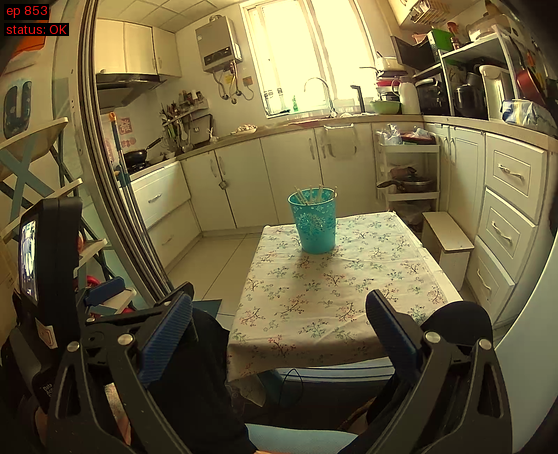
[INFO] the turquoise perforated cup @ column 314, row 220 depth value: 0.55 meters.
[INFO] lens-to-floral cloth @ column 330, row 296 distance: 0.45 meters.
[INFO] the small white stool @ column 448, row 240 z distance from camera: 0.75 meters.
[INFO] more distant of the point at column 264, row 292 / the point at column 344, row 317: The point at column 264, row 292.
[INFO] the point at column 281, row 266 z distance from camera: 0.59 meters.
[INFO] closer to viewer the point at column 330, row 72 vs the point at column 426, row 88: The point at column 426, row 88.
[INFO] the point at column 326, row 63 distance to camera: 1.40 meters.
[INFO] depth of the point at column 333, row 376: 0.64 meters.
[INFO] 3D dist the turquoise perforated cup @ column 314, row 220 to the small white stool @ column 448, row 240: 0.71 meters.
